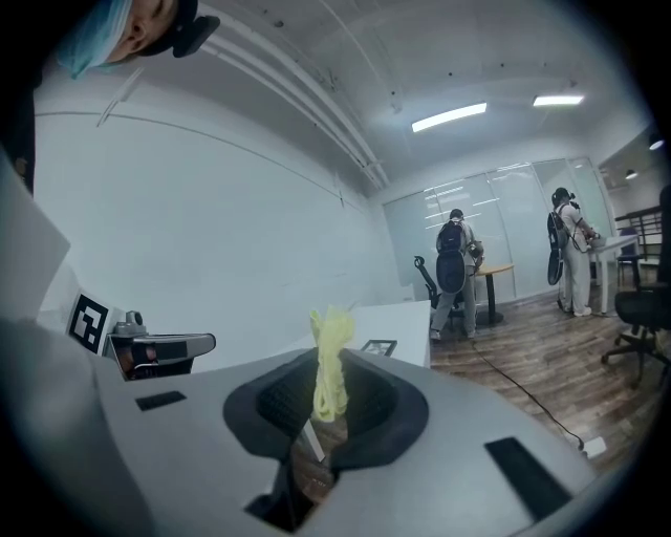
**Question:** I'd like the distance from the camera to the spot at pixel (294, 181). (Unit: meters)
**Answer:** 1.365 m.

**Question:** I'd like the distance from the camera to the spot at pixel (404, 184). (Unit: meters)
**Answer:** 2.677 m.

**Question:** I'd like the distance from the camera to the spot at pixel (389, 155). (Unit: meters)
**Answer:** 2.701 m.

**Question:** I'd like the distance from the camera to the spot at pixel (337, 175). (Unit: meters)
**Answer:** 2.139 m.

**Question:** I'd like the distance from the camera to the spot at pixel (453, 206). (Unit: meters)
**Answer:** 2.272 m.

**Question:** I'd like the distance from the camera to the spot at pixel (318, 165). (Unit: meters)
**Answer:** 1.789 m.

